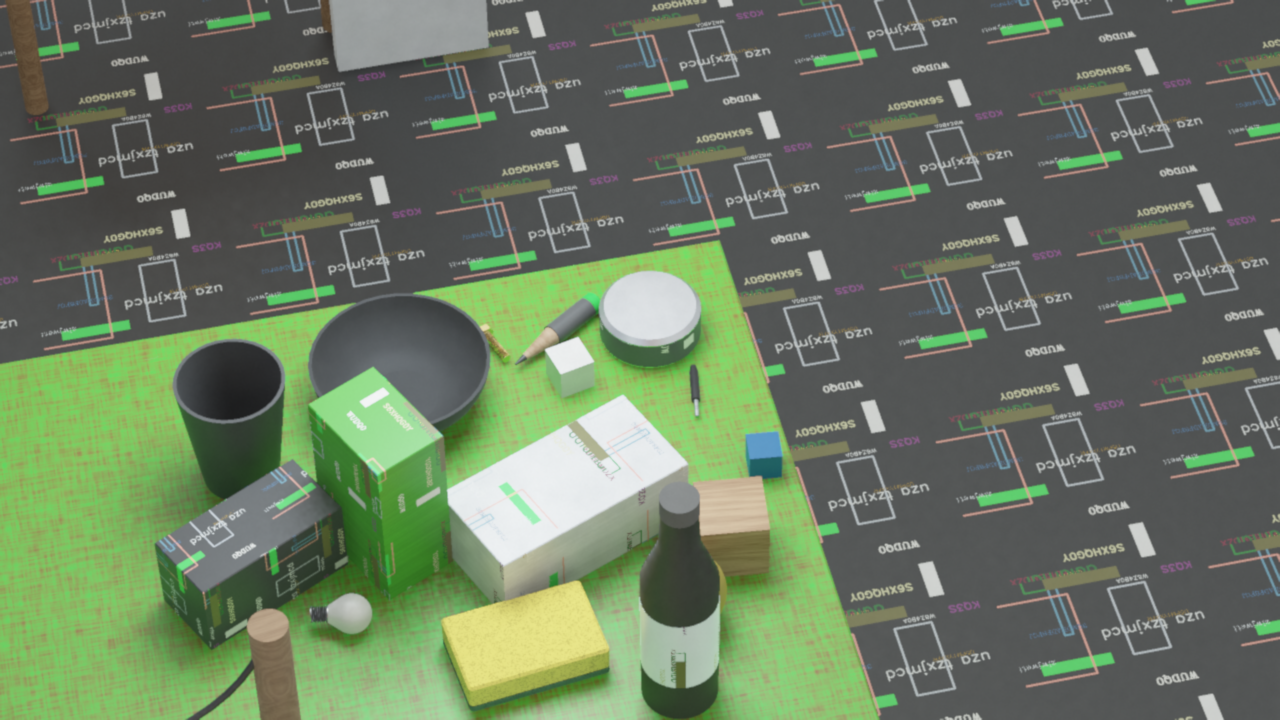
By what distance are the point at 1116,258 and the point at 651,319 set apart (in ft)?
4.445

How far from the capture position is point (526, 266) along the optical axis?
4.298 m

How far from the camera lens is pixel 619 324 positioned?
305.8 cm

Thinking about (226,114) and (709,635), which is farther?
(226,114)

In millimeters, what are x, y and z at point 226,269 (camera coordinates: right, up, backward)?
(-482, 105, -4299)

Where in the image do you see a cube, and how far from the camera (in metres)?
(569, 367), 3.033 metres

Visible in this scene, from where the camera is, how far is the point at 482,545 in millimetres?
2866

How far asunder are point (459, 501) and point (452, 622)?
98mm

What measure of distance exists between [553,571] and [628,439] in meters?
0.124

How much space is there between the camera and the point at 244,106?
14.695 ft

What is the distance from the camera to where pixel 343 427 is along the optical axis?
282.8 centimetres

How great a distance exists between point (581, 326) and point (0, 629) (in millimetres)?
550

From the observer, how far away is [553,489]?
2897 mm

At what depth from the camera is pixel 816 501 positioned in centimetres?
405.9

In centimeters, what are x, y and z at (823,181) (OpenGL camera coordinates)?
(21.8, 21.2, -438.6)

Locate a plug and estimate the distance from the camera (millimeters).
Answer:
[695, 388], 3047 millimeters

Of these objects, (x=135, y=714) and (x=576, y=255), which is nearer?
(x=135, y=714)

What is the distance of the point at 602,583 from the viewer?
292.1 centimetres

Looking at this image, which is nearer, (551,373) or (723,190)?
(551,373)
